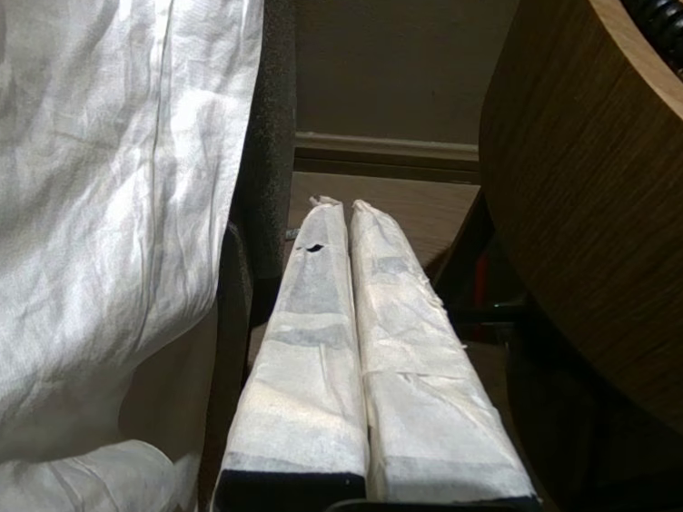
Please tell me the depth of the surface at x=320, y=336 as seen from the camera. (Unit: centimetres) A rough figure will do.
Approx. 9 cm
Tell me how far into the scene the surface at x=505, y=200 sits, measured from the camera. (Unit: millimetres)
Approx. 377 mm
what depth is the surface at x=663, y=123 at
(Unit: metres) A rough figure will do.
Approx. 0.23 m
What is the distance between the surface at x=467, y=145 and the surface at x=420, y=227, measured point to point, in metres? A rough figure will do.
Approx. 0.17 m
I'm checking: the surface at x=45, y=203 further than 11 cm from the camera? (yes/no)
Yes
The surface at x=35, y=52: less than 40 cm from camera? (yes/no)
Yes
